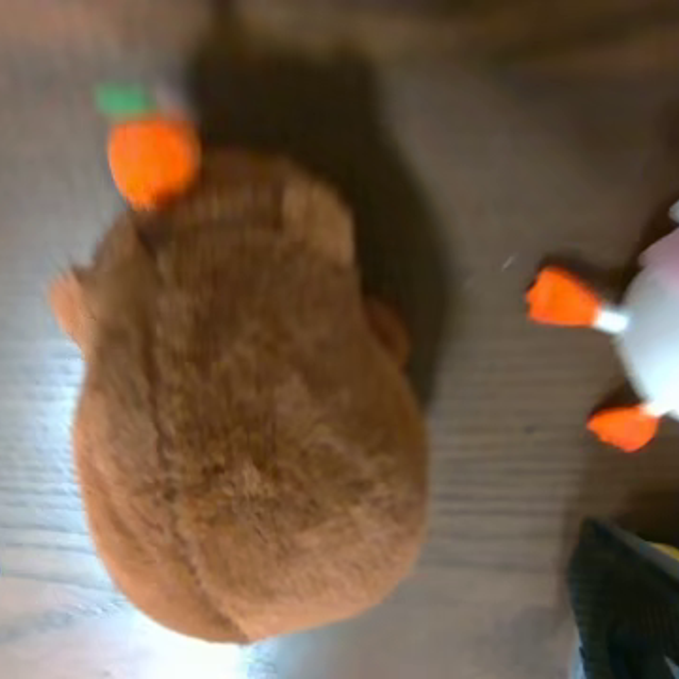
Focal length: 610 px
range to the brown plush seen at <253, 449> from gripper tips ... 0.025 metres.
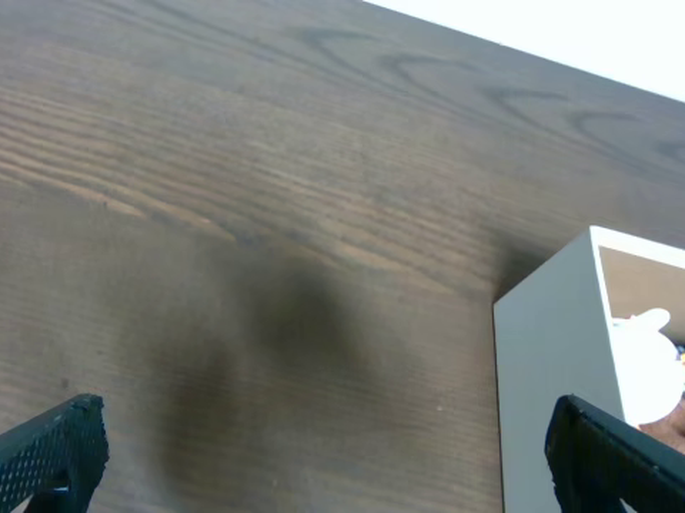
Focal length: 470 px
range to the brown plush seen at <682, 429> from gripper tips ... 0.239 metres.
